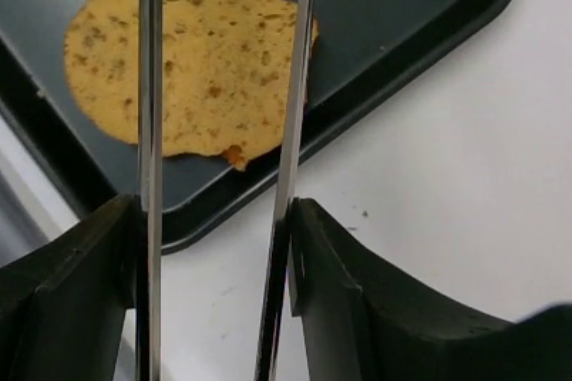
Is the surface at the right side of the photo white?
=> Yes, the surface at the right side of the photo is white.
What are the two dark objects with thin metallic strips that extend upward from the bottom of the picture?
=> They are the fingers of the gripper.
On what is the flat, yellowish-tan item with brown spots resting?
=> The flat, yellowish-tan item is resting on a dark tray.
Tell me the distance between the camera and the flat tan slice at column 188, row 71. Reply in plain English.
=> Roughly 9.8 in.
